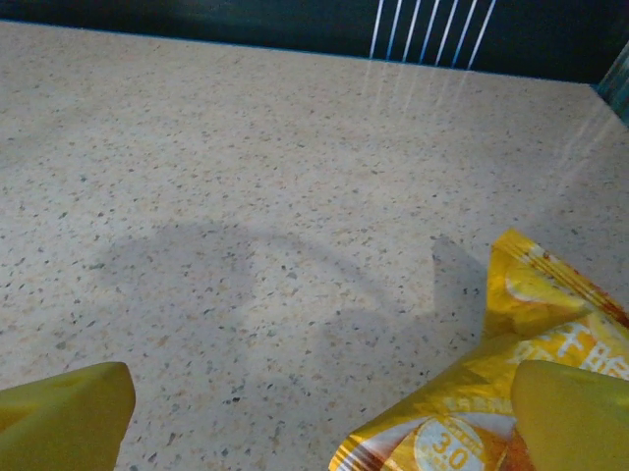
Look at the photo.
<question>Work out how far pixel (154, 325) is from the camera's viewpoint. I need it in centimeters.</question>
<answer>approx. 18.0 cm</answer>
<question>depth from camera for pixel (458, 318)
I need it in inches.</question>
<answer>approx. 7.8 in</answer>
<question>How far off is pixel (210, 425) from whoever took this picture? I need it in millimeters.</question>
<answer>approx. 154 mm</answer>
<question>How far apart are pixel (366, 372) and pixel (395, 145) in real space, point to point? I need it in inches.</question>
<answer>approx. 7.3 in</answer>
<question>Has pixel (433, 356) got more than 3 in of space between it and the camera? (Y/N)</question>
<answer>Y</answer>
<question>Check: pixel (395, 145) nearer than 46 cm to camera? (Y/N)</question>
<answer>Y</answer>
